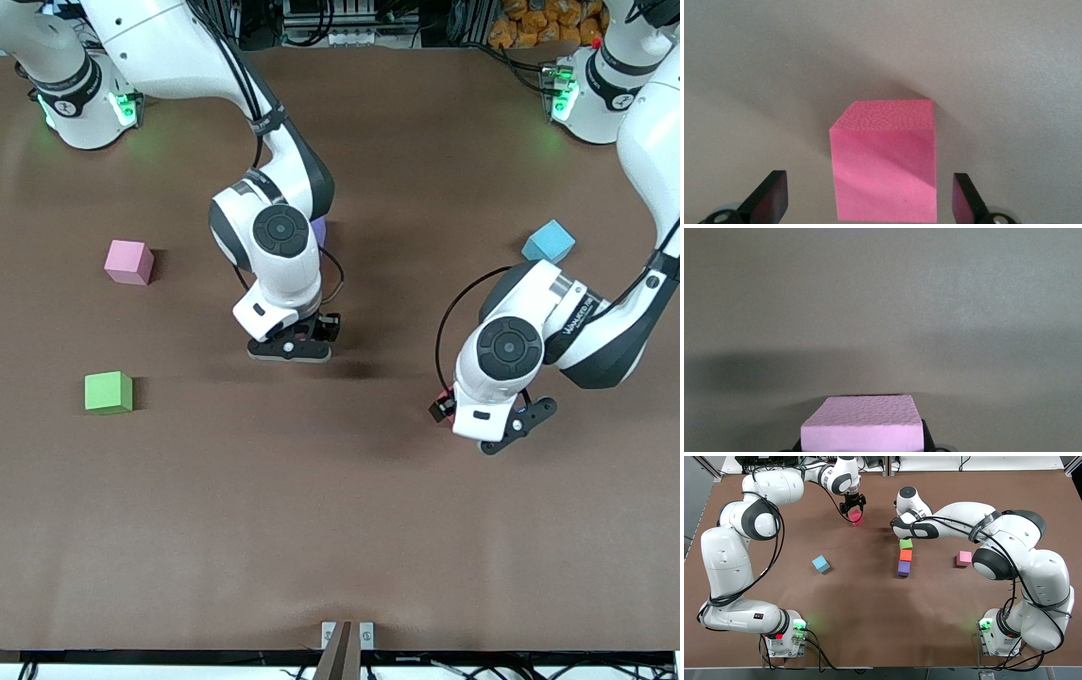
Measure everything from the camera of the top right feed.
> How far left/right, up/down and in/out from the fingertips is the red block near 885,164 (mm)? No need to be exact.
8 millimetres to the right, 15 millimetres up, 4 millimetres back.
